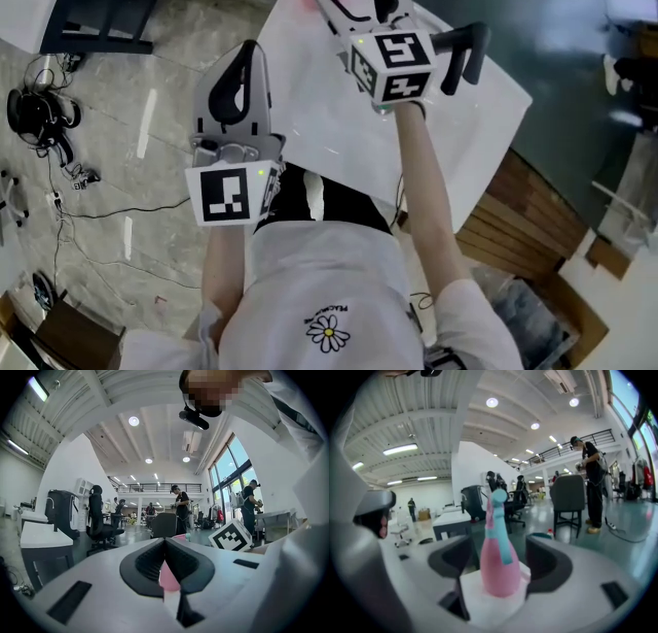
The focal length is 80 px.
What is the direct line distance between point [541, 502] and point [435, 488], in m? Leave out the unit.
6.94
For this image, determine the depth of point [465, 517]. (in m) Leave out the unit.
0.79
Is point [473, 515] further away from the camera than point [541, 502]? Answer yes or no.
no
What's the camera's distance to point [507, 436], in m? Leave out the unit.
5.21
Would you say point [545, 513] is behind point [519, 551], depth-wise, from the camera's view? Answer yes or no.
yes
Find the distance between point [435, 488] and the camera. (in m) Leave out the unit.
4.58
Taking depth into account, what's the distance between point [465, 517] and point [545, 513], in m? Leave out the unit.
2.24
